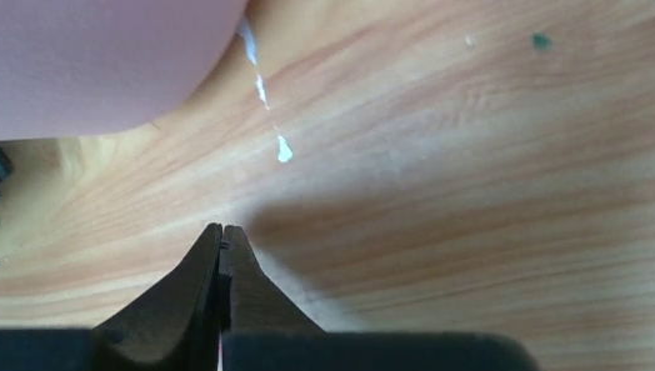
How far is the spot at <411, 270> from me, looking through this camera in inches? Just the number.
5.1

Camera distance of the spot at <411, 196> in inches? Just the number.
5.0

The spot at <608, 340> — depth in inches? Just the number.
4.4

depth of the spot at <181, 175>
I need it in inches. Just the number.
6.5

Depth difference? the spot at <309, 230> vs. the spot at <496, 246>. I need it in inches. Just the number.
0.9

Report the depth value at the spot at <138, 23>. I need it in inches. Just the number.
4.4

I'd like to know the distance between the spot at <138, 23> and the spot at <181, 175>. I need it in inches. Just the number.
2.4

